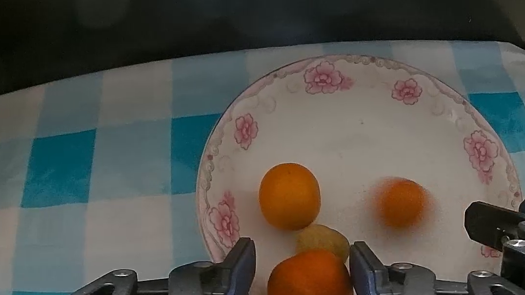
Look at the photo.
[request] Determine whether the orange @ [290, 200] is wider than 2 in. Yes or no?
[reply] no
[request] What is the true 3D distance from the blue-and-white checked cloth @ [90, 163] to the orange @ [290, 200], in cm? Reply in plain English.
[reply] The blue-and-white checked cloth @ [90, 163] and the orange @ [290, 200] sit about 14.1 cm from each other.
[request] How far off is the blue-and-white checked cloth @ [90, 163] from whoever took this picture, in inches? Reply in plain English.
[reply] The distance from the camera to the blue-and-white checked cloth @ [90, 163] is 8.4 in.
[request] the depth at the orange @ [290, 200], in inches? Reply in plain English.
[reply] The camera sees the orange @ [290, 200] at a depth of 7.1 in.
